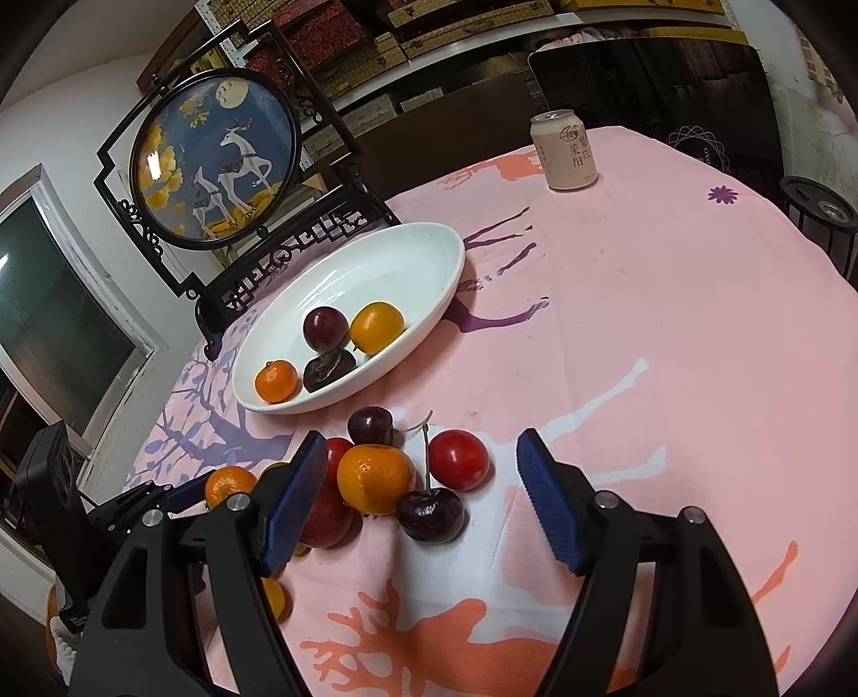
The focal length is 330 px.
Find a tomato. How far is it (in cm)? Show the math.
Pixel: (459, 460)
Endpoints: (430, 474), (485, 446)
Apparent span = √((485 − 430)² + (474 − 446)²) = 62 px
Real span ≈ 2.9 cm
Depth = focal length × real span ÷ apparent span = 330 × 2.9 ÷ 62 = 15.4 cm
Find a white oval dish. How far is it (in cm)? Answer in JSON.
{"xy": [424, 258], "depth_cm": 32.4}
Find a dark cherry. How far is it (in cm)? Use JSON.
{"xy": [430, 515], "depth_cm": 12.9}
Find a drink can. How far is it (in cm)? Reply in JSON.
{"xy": [564, 150], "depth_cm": 28.3}
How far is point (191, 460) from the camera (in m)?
0.294
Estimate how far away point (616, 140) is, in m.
0.371
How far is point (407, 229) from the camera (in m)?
0.352
